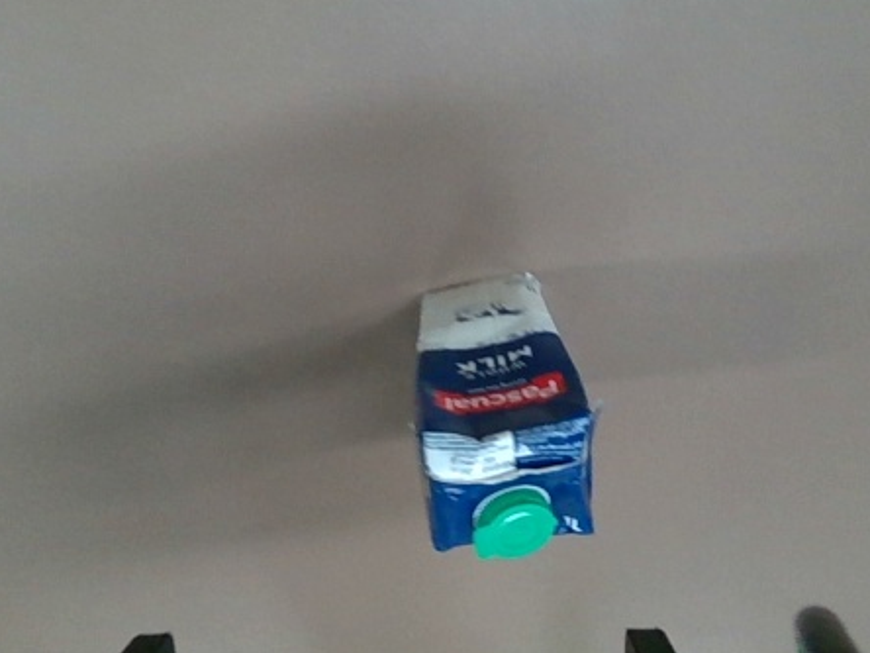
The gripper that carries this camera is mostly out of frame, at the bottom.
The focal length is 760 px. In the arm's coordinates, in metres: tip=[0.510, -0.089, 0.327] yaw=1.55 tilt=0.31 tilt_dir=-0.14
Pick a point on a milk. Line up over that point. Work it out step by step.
Milk: at (500, 438)
Spot straight below the gripper: (447, 238)
Error right in the image ≈ 0.028 m
Error up in the image ≈ -0.035 m
Image right, in the arm's axes = (cos(yaw), sin(yaw)) = (cos(1.55), sin(1.55)) = (0.021, 1.000)
Image up, in the arm's axes = (-sin(yaw), cos(yaw)) = (-1.000, 0.021)
Move = error right · image right + error up · image up = 0.028 · (0.021, 1.000) + (-0.035) · (-1.000, 0.021) = (0.036, 0.027) m
Goal = tip + move = (0.510, -0.089) + (0.036, 0.027) = (0.546, -0.062) m
Length of the move = √(0.036² + 0.027²) = 0.045 m
Lined up already (within 0.02 m)? 0.045 ≥ 0.02, so no
